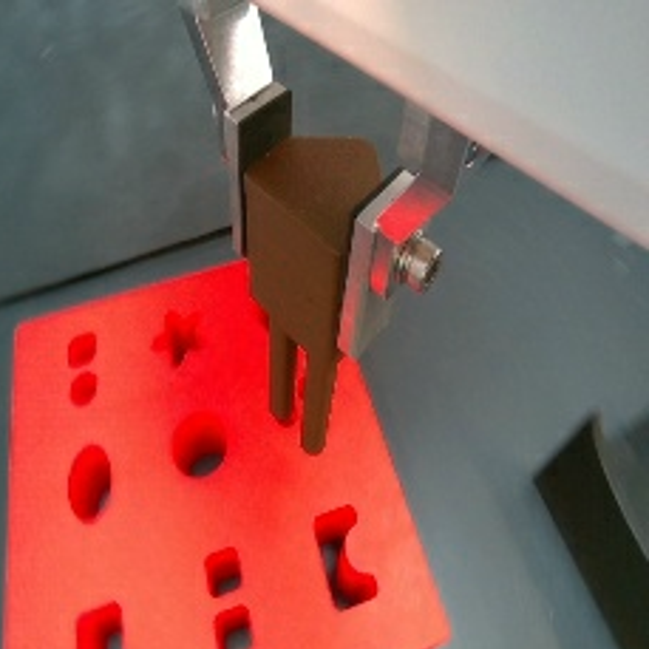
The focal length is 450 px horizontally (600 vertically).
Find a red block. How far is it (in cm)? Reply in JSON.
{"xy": [177, 554], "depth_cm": 25.4}
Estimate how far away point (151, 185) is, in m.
0.400
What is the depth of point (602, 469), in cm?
26.2
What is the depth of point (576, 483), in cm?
28.3
